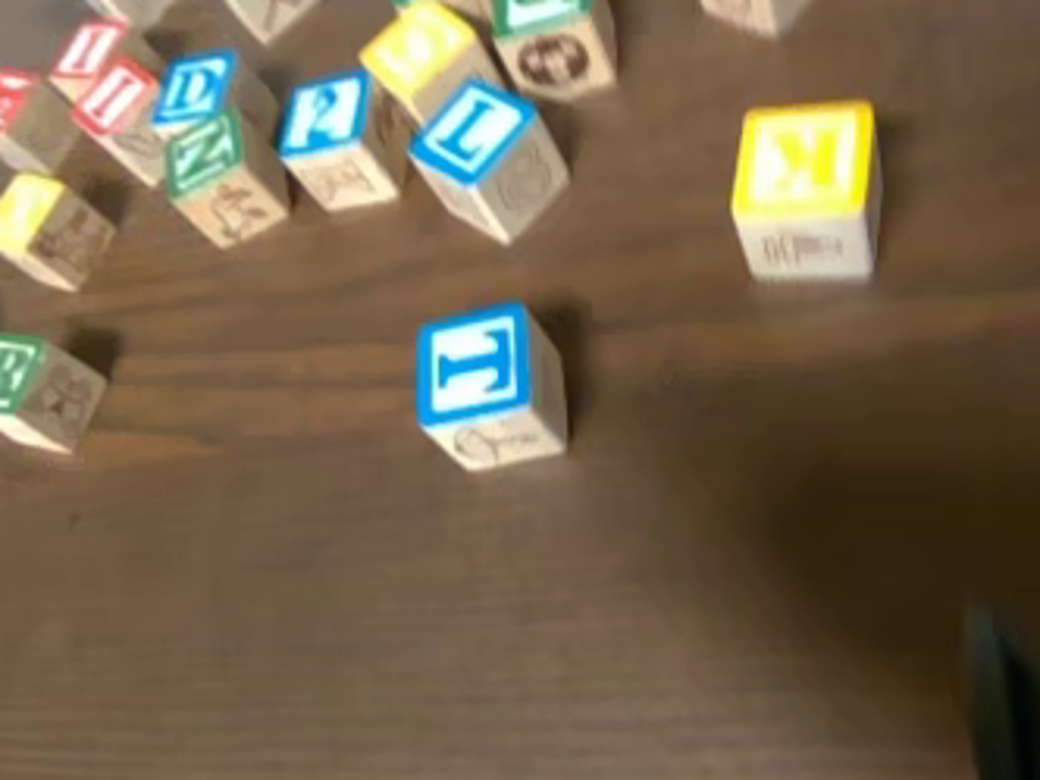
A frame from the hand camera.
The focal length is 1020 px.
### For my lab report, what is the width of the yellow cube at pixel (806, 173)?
I'd put it at 32 millimetres.

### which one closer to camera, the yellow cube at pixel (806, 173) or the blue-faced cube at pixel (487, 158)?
The yellow cube, by the look of it.

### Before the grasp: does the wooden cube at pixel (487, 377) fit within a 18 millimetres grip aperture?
no

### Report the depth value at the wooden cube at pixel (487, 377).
Looks like 252 millimetres.

